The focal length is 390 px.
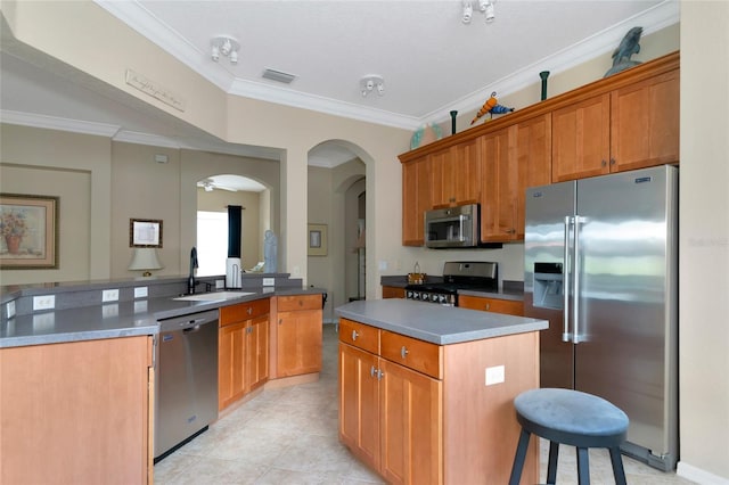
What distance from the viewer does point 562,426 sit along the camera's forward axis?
1363mm

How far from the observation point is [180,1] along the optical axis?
2.69 meters

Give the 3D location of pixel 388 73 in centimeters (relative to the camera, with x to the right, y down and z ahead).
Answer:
(24, -167, 380)

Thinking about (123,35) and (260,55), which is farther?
(260,55)

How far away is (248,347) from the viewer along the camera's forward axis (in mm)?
3252

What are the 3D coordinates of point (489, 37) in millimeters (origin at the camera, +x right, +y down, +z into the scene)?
(1014, -1671, 3135)

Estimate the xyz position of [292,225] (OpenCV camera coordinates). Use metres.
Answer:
(-0.81, -0.18, 4.29)

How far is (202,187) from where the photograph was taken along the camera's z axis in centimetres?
951

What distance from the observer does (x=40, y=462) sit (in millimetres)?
1681

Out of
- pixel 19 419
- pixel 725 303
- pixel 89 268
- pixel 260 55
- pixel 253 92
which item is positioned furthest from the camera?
pixel 89 268

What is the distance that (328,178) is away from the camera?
692 centimetres

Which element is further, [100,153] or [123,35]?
[100,153]

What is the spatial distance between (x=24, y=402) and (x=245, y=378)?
168 centimetres

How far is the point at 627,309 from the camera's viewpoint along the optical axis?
2.41 meters

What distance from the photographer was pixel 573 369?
2.71 m

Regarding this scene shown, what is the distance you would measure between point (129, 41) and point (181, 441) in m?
2.79

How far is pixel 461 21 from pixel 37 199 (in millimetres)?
5225

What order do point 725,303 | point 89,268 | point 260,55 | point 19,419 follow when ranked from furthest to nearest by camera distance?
1. point 89,268
2. point 260,55
3. point 725,303
4. point 19,419

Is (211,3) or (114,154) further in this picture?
(114,154)

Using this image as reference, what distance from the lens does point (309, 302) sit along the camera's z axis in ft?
12.7

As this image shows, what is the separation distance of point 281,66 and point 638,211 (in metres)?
3.15

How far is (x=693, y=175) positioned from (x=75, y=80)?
153 inches

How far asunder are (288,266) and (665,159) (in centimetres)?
340
